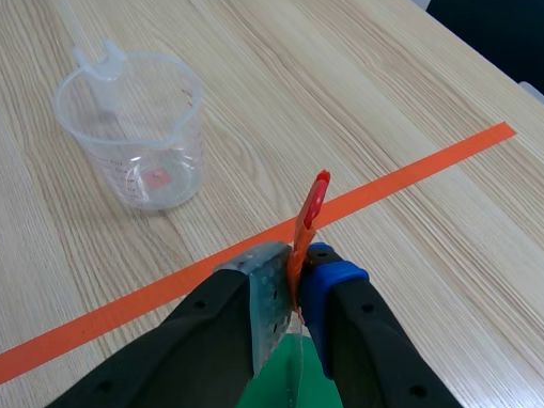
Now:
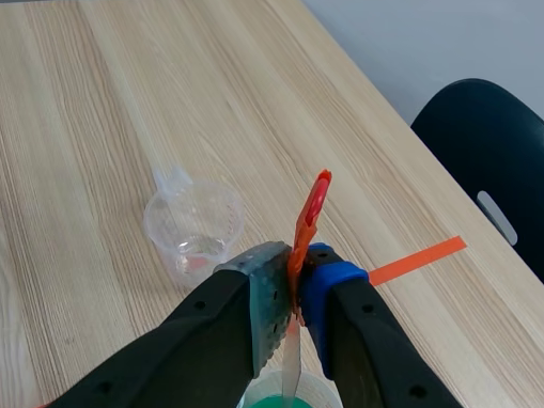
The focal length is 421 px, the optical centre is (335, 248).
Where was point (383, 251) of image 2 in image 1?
[406, 147]
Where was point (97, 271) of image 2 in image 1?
[22, 203]
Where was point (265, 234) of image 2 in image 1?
[245, 138]
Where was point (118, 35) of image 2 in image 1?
out of view
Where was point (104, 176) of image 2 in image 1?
[31, 92]
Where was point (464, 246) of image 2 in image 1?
[513, 133]
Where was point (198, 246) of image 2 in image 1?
[158, 161]
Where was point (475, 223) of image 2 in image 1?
[523, 106]
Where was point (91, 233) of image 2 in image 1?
[14, 158]
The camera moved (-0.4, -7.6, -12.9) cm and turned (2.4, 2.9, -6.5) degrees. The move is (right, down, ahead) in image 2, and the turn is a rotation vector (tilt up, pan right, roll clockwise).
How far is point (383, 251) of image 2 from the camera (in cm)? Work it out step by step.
Match in image 1: (406, 147)
Lens distortion: small
With the camera's turn undone = (406, 147) rotated by (-2.4, -2.9, 6.5) degrees = (394, 173)
Disparity in y = 173 - 251 = -78 px
Pixels from centre = 173 - 248 = -75 px
Depth = (focal length * move down - pixels from centre * move ahead) / disparity = (421 * (-7.6) - (-75) * (-12.9)) / (-78) = (-3199.6 - 967.5) / (-78) = -4167.1 / (-78) = 53.4 cm
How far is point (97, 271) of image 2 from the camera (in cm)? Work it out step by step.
Match in image 1: (22, 203)
Lens distortion: too large to triangulate
Depth by eye ≈ 44.2 cm
